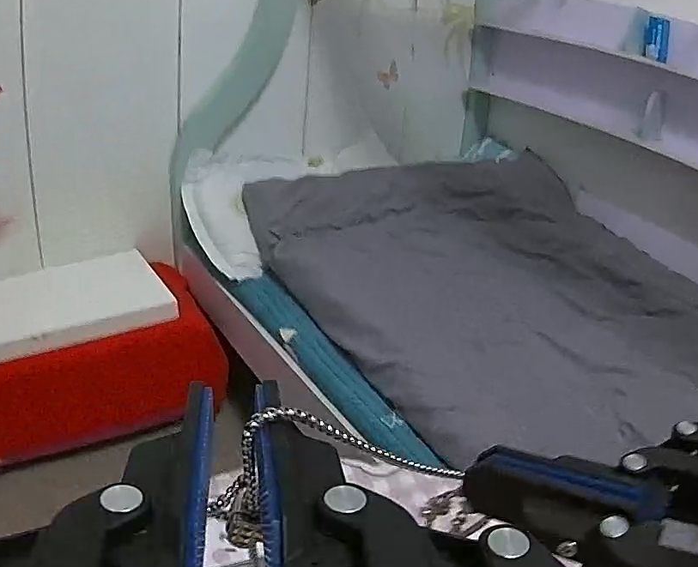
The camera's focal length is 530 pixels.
1. Estimate the distance between the camera and the surface at x=584, y=4.
(1) 1.43 meters (2) 3.10 meters
(1) 1.43 meters
2. Estimate the distance between the camera and the surface at x=151, y=558.
(1) 0.73 meters (2) 0.33 meters (3) 0.15 meters (4) 0.07 meters
(4) 0.07 meters
3. Estimate the distance between the camera and the surface at x=557, y=259.
(1) 1.25 meters (2) 2.22 meters
(1) 1.25 meters
4. Estimate the distance between the camera and the surface at x=28, y=148.
(1) 1.52 meters (2) 2.17 meters (3) 3.11 meters (4) 1.06 meters
(4) 1.06 meters
